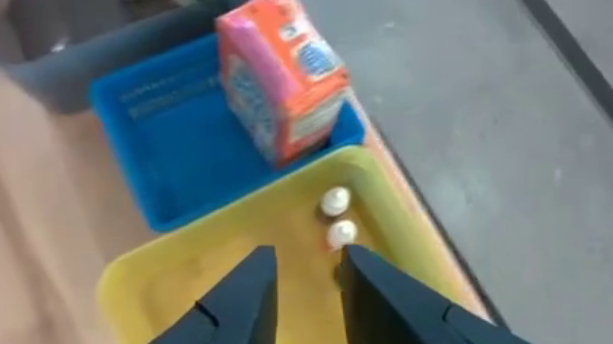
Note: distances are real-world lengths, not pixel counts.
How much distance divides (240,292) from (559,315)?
1.332 m

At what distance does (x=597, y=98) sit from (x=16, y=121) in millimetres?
1529

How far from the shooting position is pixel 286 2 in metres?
0.256

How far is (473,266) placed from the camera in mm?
1213

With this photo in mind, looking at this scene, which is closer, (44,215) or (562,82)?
(44,215)

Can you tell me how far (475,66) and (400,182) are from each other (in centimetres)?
116.5

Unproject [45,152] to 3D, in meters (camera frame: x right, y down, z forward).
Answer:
(-0.194, -0.015, 0.338)

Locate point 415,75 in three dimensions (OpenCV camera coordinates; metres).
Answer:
(0.305, -0.274, 1.381)

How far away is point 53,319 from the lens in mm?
301

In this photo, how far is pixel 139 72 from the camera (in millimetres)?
310

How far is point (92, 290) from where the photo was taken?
0.310m

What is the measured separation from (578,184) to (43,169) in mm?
1364

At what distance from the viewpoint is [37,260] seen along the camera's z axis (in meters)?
0.312

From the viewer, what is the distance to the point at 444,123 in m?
1.341

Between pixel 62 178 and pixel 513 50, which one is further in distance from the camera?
pixel 513 50

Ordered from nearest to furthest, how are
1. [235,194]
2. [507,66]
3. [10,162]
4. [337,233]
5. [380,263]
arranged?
[380,263] → [235,194] → [337,233] → [10,162] → [507,66]

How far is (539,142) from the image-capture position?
1362 millimetres
